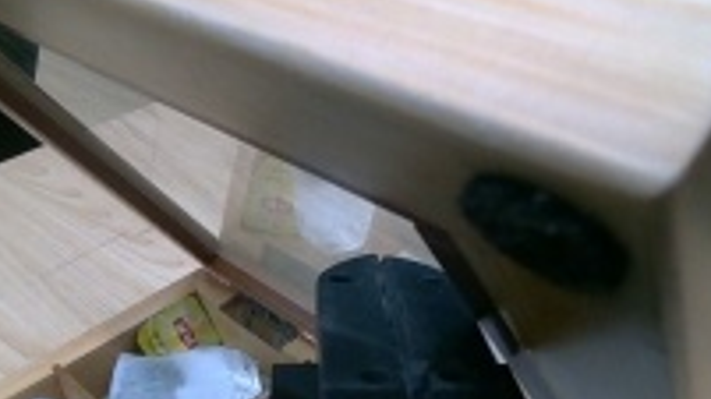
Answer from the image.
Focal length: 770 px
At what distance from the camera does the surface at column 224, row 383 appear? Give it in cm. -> 29.5 cm
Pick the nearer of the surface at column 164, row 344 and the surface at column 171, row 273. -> The surface at column 164, row 344
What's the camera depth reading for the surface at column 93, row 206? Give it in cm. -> 51.8 cm
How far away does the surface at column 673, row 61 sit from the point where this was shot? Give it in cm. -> 5.0 cm
